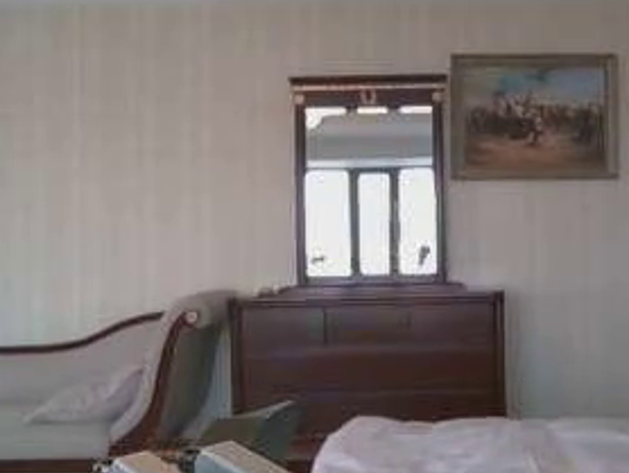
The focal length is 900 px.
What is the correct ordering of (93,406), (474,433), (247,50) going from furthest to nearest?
(247,50), (93,406), (474,433)

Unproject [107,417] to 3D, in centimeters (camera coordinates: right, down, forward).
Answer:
(-79.8, 71.0, 368.3)

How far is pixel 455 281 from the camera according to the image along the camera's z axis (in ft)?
13.722

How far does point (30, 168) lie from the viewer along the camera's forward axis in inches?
173.61

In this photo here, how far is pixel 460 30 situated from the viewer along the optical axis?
165.31 inches

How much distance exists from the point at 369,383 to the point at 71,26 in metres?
2.208

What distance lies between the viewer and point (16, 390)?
427.5 cm

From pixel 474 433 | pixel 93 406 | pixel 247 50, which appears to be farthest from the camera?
pixel 247 50

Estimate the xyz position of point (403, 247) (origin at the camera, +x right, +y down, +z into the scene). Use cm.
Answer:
(42.5, 5.2, 419.6)

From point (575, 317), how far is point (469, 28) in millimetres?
1475

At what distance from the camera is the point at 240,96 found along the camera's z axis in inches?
169.70

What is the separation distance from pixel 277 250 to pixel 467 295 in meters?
1.002

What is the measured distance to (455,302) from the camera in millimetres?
3725

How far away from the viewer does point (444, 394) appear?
12.199ft

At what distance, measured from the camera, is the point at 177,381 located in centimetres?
368.6

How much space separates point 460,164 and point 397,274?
0.605m

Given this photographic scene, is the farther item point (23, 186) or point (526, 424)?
point (23, 186)

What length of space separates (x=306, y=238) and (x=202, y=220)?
0.500 metres

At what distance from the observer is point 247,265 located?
169.05 inches

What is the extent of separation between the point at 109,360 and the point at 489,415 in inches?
68.37

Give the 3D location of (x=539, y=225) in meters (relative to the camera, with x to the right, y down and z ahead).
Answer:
(1.069, -0.054, 4.143)

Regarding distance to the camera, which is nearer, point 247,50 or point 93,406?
point 93,406
